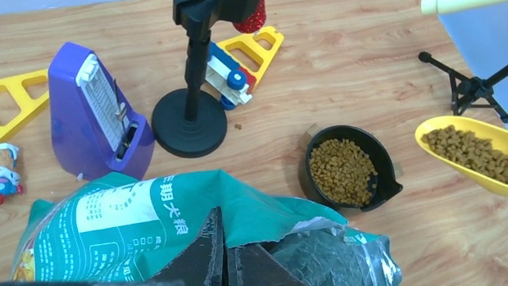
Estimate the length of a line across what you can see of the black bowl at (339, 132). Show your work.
True size ≈ 12.3 cm
Opposite edges: (324, 130), (364, 210)
Size in the image = √((364 - 324)² + (210 - 130)²) = 89 px
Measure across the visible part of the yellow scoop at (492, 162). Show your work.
True size ≈ 6.0 cm
Opposite edges: (484, 188), (504, 129)
Size in the image = √((504 - 484)² + (188 - 129)²) = 62 px
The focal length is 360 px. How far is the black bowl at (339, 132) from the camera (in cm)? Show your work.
Depth = focal length · true size / size in the image = 360 · 12.3 / 89 = 49.8 cm
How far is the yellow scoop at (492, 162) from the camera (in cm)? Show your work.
Depth = focal length · true size / size in the image = 360 · 6.0 / 62 = 34.8 cm
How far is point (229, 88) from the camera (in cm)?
52.0
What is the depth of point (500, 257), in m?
0.525
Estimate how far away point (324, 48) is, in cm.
61.8
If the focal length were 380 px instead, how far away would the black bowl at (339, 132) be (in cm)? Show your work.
Depth = focal length · true size / size in the image = 380 · 12.3 / 89 = 52.5 cm
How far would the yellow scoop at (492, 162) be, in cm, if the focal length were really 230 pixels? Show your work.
Depth = focal length · true size / size in the image = 230 · 6.0 / 62 = 22.3 cm
